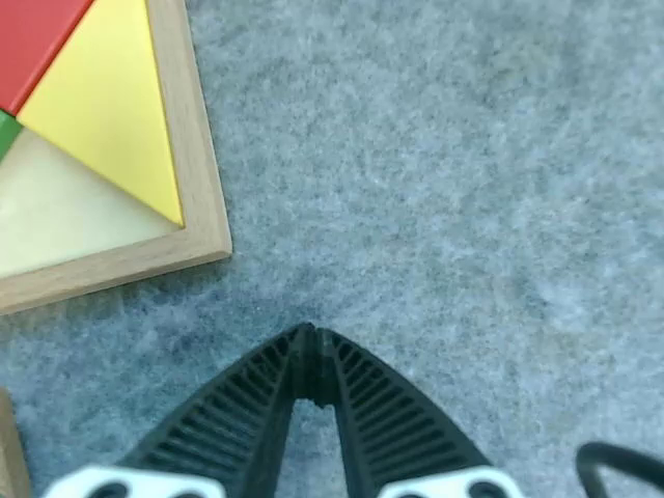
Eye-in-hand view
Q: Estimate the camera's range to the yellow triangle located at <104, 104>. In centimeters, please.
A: 14.5 cm
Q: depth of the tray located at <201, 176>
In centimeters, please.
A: 13.9 cm
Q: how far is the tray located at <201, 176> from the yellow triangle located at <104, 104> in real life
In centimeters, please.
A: 4.0 cm
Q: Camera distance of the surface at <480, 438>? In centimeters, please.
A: 12.9 cm
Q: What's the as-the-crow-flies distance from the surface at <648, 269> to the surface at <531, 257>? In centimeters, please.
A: 3.1 cm
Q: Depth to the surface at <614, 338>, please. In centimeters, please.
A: 12.7 cm
